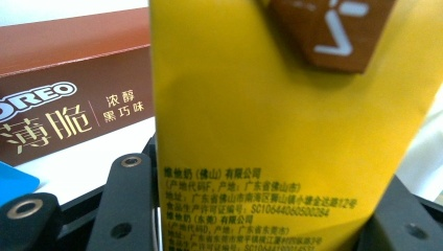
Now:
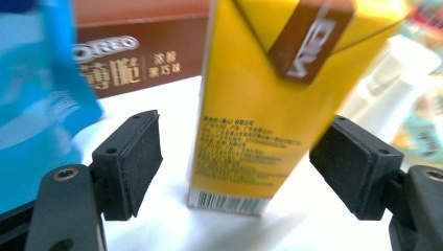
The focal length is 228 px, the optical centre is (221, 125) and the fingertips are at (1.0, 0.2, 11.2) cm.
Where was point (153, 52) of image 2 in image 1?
[103, 95]
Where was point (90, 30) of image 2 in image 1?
[5, 82]
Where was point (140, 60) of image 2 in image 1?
[87, 106]
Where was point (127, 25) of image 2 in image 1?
[57, 68]
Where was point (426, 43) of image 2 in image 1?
out of view
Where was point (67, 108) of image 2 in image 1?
out of view
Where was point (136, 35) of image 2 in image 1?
[73, 79]
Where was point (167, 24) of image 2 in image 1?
[116, 59]
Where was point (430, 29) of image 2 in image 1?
out of view
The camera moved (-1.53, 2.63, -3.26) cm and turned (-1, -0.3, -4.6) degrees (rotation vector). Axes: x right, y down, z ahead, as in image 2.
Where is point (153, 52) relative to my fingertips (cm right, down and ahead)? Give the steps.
In image 1: (103, 95)
Lens distortion: small
Without the rotation = (103, 95) rotated by (1, 0.3, 4.6) degrees = (107, 82)
Parallax in x = 107 - 153 = -46 px
Pixels from centre = 107 - 221 = -114 px
Depth = (focal length · move right - pixels from centre · move ahead) / parallax = (228 · (-1.53) - (-114) · (-3.26)) / (-46) = (-348.84 - 371.64) / (-46) = -720.48 / (-46) = 15.7 cm
Right of the camera = (x - centre x) · depth / focal length = (153 - 221) · 15.7 / 228 = -4.7 cm
Down from the camera = (y - centre y) · depth / focal length = (52 - 125) · 15.7 / 228 = -5.0 cm
Offset = (right, down, depth) - fingertips = (-4.7, -5.0, 15.7) - (1.0, 0.2, 11.2) = (-5.7, -5.2, 4.5) cm
Between the fingers? no
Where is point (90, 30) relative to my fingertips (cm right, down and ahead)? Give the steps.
In image 1: (5, 82)
Lens distortion: small
Without the rotation = (5, 82) rotated by (1, 0.3, 4.6) degrees = (11, 61)
Parallax in x = 11 - 90 = -79 px
Pixels from centre = 11 - 221 = -210 px
Depth = (focal length · move right - pixels from centre · move ahead) / parallax = (228 · (-1.53) - (-210) · (-3.26)) / (-79) = (-348.84 - 684.6) / (-79) = -1033.44 / (-79) = 13.1 cm
Right of the camera ≈ -7.7 cm
Down from the camera ≈ -5.5 cm
Offset = (right, down, depth) - fingertips = (-7.7, -5.5, 13.1) - (1.0, 0.2, 11.2) = (-8.7, -5.7, 1.9) cm
Between the fingers? no
